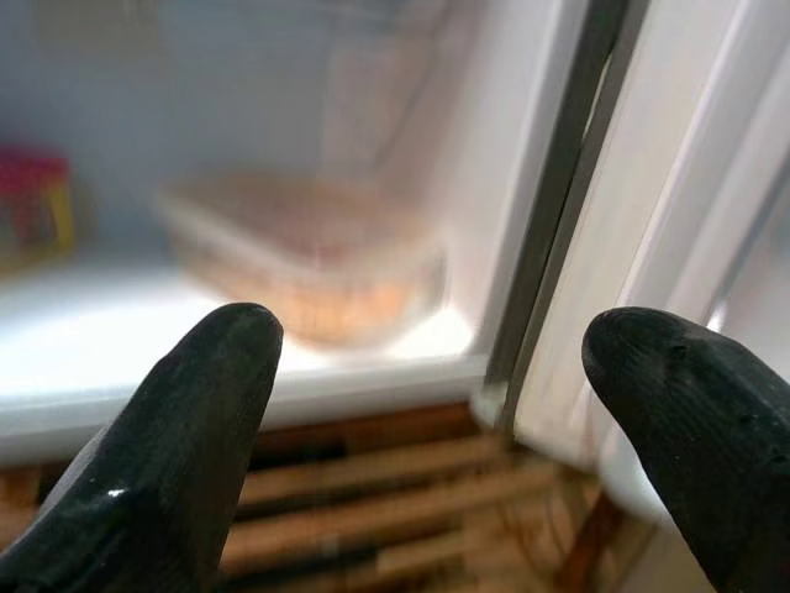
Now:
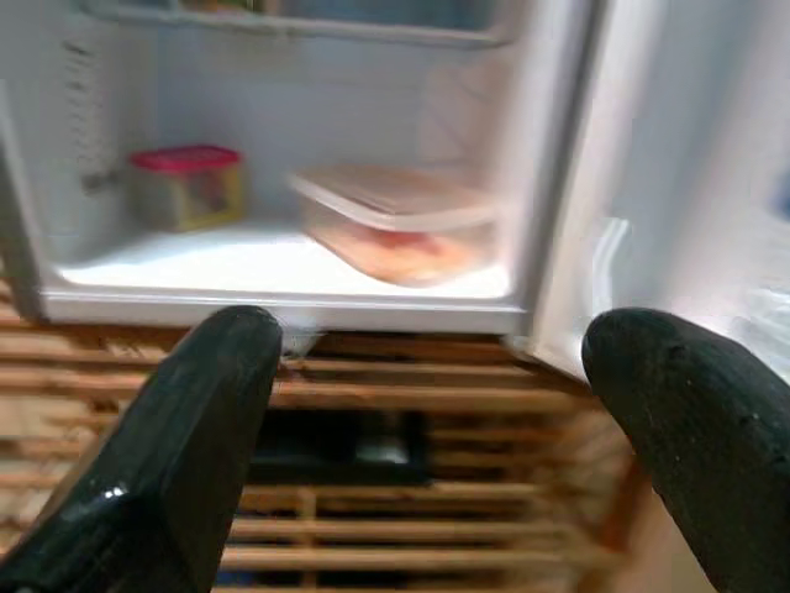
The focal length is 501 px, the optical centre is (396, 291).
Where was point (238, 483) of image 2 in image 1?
on the gripper
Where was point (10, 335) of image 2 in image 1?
out of view
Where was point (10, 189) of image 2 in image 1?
out of view
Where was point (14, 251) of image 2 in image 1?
out of view
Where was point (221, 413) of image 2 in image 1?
on the gripper
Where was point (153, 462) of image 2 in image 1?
on the gripper
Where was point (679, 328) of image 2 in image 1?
on the gripper
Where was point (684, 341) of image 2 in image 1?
on the gripper
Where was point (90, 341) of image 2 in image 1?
out of view
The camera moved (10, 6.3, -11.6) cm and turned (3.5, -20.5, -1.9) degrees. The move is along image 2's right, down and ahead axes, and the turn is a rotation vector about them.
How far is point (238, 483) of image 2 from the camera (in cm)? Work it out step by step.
Match in image 1: it moves with the camera, so can't triangulate
Depth by eye: about 7.9 cm
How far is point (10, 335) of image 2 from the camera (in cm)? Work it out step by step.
Match in image 1: out of view, so can't triangulate
Depth by eye: about 39.4 cm
